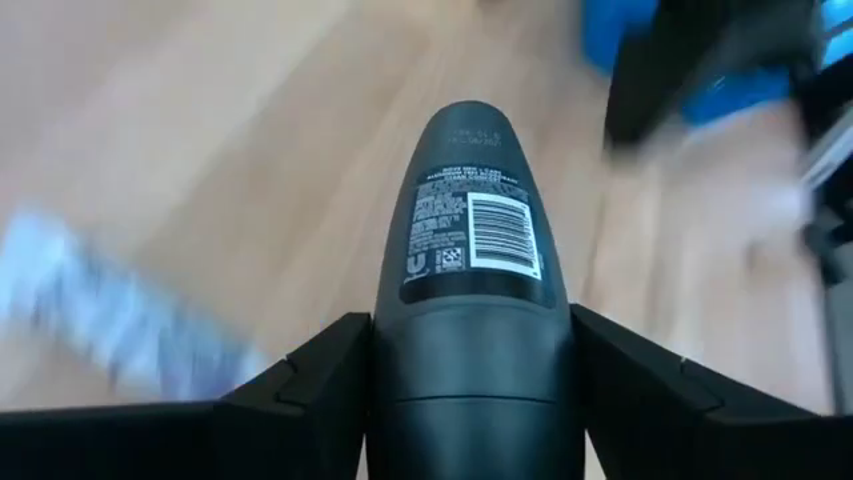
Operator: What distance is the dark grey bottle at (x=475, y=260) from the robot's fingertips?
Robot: 2.7 cm
